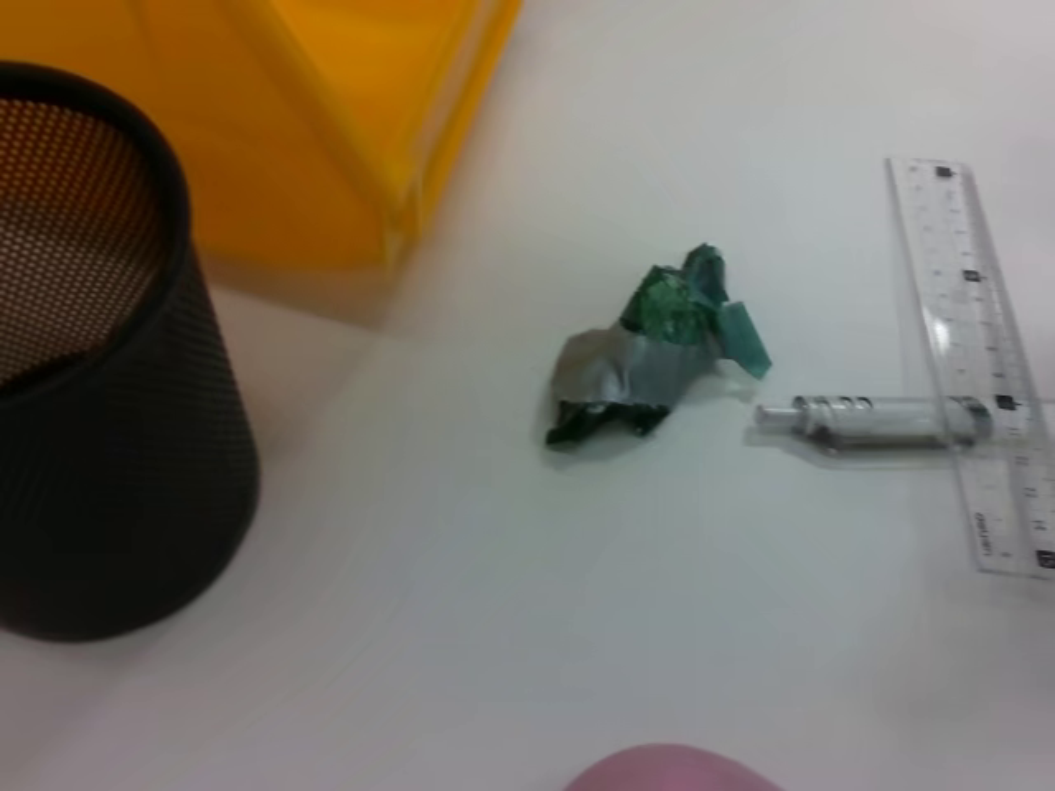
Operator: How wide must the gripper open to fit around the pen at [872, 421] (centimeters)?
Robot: The pen at [872, 421]: about 1.5 cm.
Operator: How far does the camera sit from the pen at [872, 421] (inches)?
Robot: The depth is 11.0 in.
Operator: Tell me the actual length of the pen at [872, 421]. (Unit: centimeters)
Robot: It's about 6.7 cm long.
